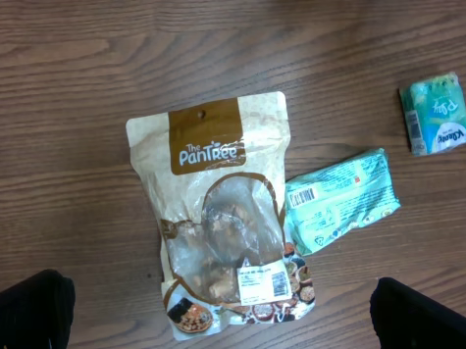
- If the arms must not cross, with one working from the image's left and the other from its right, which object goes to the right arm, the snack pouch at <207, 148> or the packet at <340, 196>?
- the packet
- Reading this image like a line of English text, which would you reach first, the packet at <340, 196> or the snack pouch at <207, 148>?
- the snack pouch
